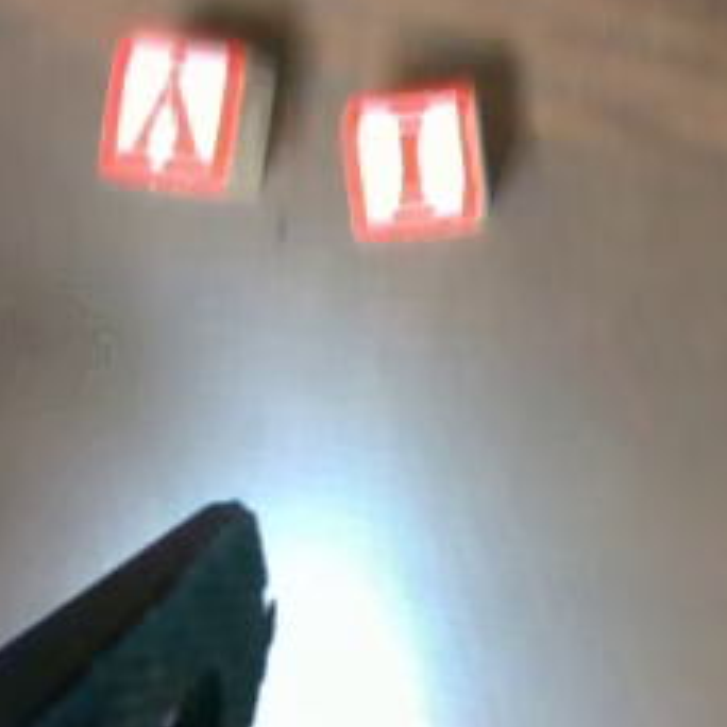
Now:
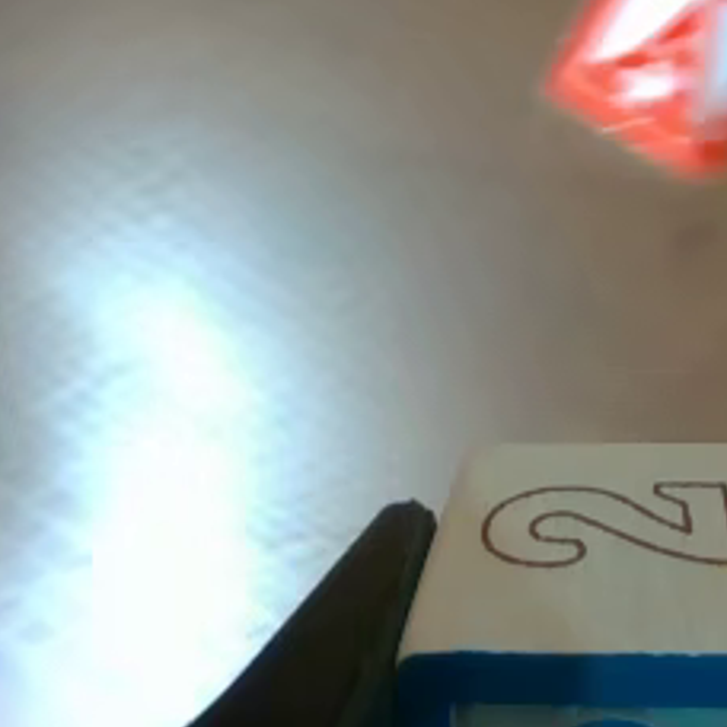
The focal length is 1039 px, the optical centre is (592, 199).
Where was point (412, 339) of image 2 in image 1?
[133, 357]
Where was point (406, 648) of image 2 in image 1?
on the gripper
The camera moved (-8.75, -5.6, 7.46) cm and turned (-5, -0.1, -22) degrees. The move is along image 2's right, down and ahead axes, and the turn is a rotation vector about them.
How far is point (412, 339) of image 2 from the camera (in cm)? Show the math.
In image 1: (133, 357)
Lens distortion: small
Corrected for the turn = (133, 357) rotated by (5, 0.1, 22) degrees = (127, 85)
Shift in x = 127 - 412 = -285 px
Pixels from centre = 127 - 592 = -465 px
Depth = (focal length * move right - pixels from centre * move ahead) / shift = (1039 * (-8.75) - (-465) * 7.46) / (-285) = (-9091.25 - (-3468.9)) / (-285) = -5622.35 / (-285) = 19.7 cm
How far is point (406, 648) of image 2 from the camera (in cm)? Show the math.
In image 1: it moves with the camera, so can't triangulate
Depth ~ 7.0 cm
